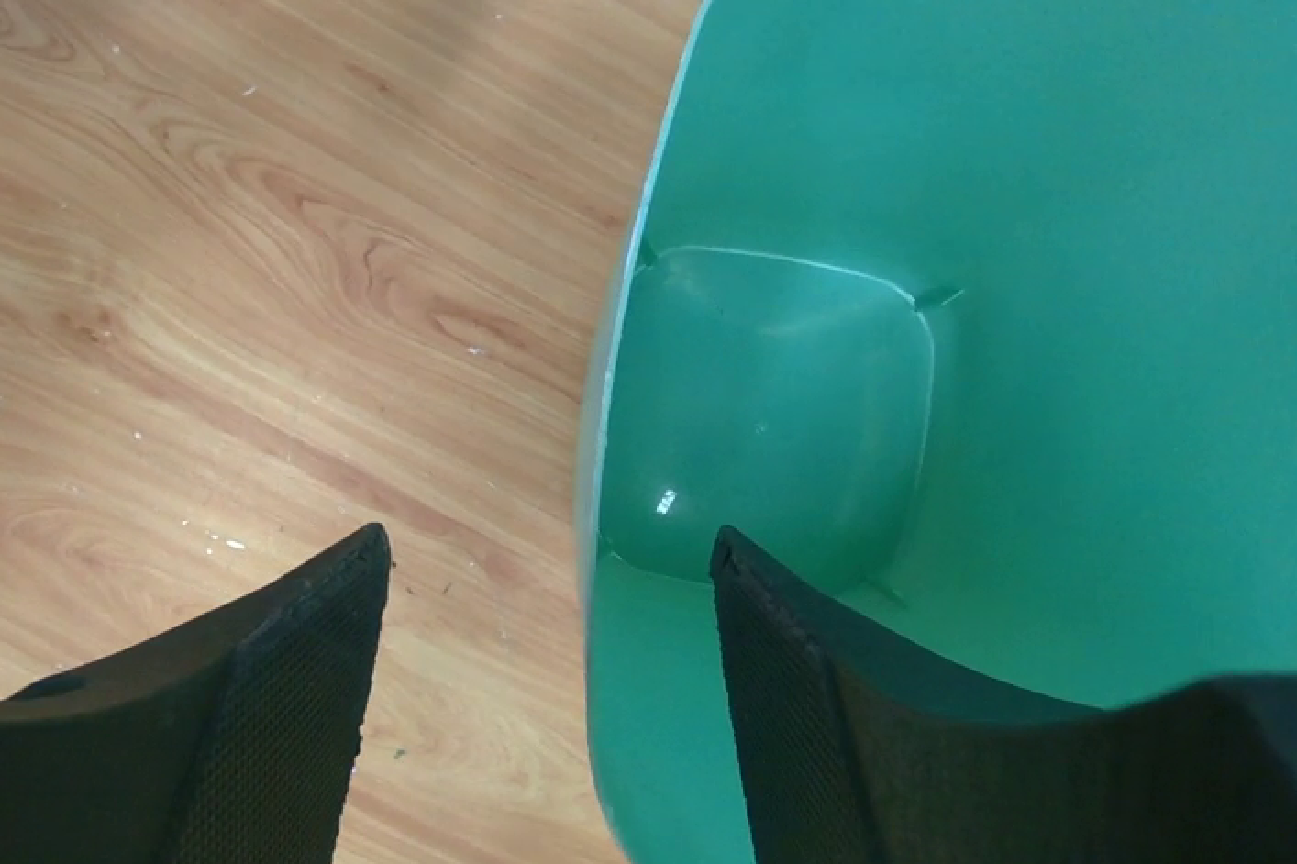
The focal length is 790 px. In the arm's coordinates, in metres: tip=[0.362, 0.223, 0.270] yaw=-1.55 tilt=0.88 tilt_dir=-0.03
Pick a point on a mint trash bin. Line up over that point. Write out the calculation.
Mint trash bin: at (1094, 276)
Spot straight below the gripper: (537, 479)
Offset right in the image: about 0.199 m
Offset up in the image: about 0.079 m
Image right, in the arm's axes = (cos(yaw), sin(yaw)) = (cos(-1.55), sin(-1.55)) = (0.021, -1.000)
Image up, in the arm's axes = (-sin(yaw), cos(yaw)) = (1.000, 0.021)
Move = offset right * image right + offset up * image up = 0.199 * (0.021, -1.000) + 0.079 * (1.000, 0.021) = (0.083, -0.197) m
Goal = tip + move = (0.362, 0.223) + (0.083, -0.197) = (0.445, 0.026) m
Length of the move = sqrt(0.083^2 + (-0.197)^2) = 0.214 m
Lined up already (within 0.02 m)? 0.214 >= 0.02, so no
